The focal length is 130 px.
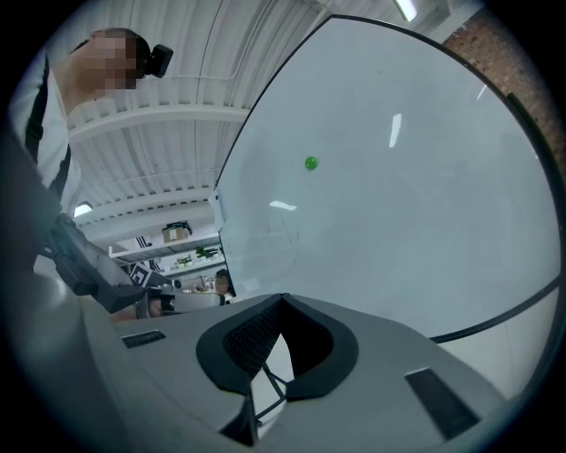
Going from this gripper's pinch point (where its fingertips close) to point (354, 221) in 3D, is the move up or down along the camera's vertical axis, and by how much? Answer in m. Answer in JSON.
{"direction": "up", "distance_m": 0.061}

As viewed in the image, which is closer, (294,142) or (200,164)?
(294,142)

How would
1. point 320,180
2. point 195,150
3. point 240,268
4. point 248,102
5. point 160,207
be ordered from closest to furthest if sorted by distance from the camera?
point 320,180 < point 240,268 < point 248,102 < point 195,150 < point 160,207

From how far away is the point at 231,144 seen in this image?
6.133 feet

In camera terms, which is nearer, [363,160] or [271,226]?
[363,160]

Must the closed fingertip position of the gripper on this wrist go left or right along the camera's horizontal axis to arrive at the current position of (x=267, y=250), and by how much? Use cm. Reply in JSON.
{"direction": "left", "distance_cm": 4.7}

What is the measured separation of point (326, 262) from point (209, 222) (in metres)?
3.122

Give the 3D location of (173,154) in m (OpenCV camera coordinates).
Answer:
(-1.607, -1.051, 1.524)

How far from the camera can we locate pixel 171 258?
6.163 feet

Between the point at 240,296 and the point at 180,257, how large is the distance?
1885 millimetres

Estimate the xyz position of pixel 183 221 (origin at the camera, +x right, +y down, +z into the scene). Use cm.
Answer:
(-178.4, -6.7, 210.0)

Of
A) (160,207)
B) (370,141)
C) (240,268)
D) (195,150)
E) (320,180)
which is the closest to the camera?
(370,141)

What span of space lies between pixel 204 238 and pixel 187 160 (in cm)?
132.9

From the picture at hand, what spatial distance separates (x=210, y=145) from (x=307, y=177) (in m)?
2.111

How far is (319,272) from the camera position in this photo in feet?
1.054

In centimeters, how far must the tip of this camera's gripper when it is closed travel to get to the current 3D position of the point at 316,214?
24.3

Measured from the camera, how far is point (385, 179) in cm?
20.2

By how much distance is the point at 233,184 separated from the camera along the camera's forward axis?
64.5 cm

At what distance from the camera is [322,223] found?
1.013 ft

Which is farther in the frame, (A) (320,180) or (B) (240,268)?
(B) (240,268)

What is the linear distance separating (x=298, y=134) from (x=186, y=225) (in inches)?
102.06

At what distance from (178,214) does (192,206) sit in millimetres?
368

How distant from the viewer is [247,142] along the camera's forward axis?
0.536 m

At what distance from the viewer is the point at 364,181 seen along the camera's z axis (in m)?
0.230

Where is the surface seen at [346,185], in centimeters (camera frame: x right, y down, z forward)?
(13.3, -8.4, 25.8)

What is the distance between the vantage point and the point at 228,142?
1.819 metres

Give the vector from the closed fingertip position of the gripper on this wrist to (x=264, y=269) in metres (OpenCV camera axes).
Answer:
(-0.060, 0.116, 0.390)
